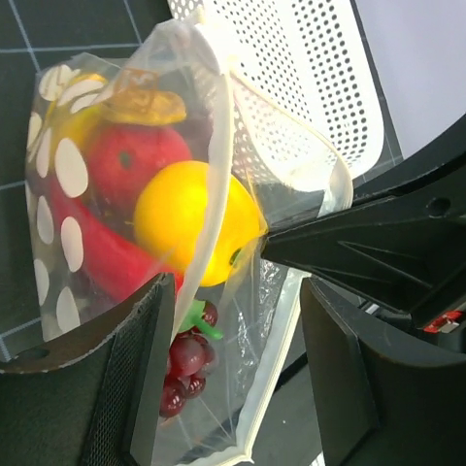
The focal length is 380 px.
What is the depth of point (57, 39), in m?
0.338
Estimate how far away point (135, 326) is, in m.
0.096
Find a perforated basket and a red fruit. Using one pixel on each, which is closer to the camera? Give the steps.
Perforated basket: pixel (301, 52), depth ≈ 53.5 cm
Red fruit: pixel (174, 392), depth ≈ 20.2 cm
Compare the depths: 20.2 < 53.5
Closer: red fruit
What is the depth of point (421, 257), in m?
0.175
